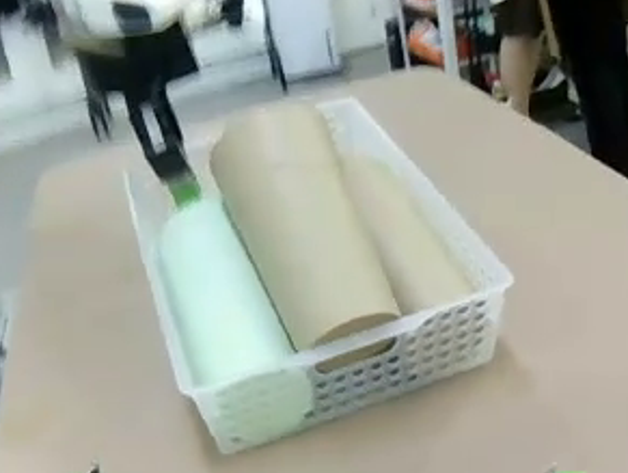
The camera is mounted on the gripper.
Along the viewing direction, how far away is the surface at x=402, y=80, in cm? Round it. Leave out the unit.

108

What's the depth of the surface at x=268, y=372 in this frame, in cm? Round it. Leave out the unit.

44

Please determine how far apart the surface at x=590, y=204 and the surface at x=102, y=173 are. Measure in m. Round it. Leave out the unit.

0.60

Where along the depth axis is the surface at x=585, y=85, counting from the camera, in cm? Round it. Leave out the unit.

201

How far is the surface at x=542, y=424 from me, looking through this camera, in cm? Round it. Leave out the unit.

45

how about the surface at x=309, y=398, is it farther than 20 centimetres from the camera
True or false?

true

